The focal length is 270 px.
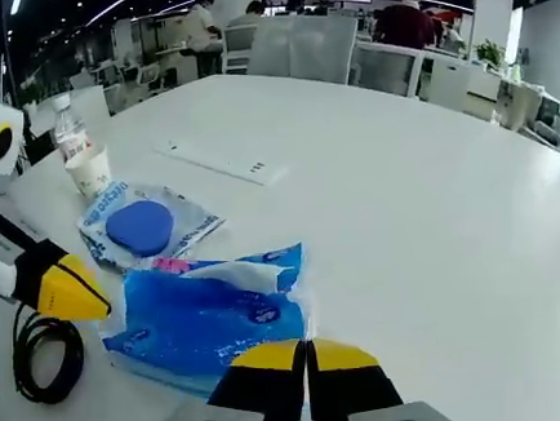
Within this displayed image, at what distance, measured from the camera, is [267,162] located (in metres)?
0.43

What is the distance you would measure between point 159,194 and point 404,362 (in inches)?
14.65

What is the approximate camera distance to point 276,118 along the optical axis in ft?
1.95

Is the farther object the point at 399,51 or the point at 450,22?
the point at 450,22

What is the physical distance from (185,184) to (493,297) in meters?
0.43

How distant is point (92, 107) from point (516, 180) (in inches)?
98.77

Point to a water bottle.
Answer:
(62,131)

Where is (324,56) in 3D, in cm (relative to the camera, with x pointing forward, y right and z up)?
(92.4, 16.2, 59.6)

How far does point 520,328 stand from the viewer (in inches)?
7.08

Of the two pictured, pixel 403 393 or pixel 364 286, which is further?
pixel 364 286

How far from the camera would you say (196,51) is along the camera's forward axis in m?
3.03

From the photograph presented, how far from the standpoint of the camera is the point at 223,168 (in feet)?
1.39

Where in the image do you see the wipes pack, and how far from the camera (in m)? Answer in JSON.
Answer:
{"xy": [142, 226], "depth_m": 0.313}

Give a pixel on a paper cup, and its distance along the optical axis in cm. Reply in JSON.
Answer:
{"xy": [96, 172], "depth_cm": 32.5}

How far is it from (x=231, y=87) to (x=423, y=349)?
93.0 cm

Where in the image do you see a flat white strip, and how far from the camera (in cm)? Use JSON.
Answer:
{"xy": [220, 160], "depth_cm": 44.8}

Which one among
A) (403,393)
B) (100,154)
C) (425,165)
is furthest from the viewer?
(425,165)

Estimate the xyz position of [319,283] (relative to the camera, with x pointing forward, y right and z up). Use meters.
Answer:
(0.254, 0.037, -0.070)

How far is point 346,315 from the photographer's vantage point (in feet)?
0.74

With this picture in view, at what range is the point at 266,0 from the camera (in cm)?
281.1

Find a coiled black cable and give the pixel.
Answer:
(43, 355)

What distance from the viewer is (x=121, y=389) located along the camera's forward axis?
0.17 m
